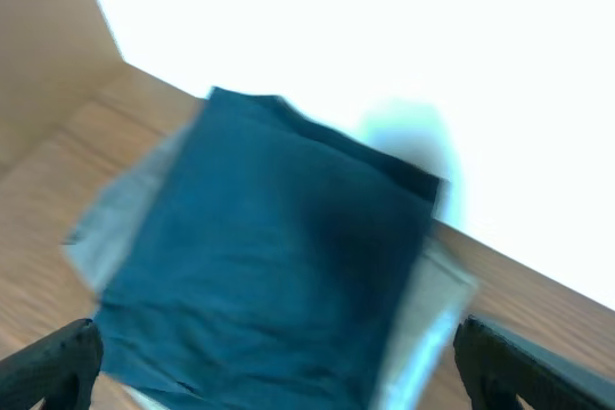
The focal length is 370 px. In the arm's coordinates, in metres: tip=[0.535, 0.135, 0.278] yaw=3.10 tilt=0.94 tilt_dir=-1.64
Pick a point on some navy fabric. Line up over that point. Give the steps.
Navy fabric: at (252, 294)
Spot straight below the gripper: (265, 381)
Error right in the picture ≈ -0.015 m
Error up in the picture ≈ 0.071 m
Picture right, in the arm's axes = (cos(yaw), sin(yaw)) = (cos(3.10), sin(3.10)) = (-0.999, 0.042)
Picture up, in the arm's axes = (-sin(yaw), cos(yaw)) = (-0.042, -0.999)
Move = error right × picture right + error up × picture up = -0.015 × (-0.999, 0.042) + 0.071 × (-0.042, -0.999) = (0.012, -0.072) m
Target = tip + move = (0.535, 0.135) + (0.012, -0.072) = (0.547, 0.063) m
Distance to move = √(0.012² + (-0.072)²) = 0.073 m
Lined up to begin with (within 0.02 m)? 0.073 ≥ 0.02, so no
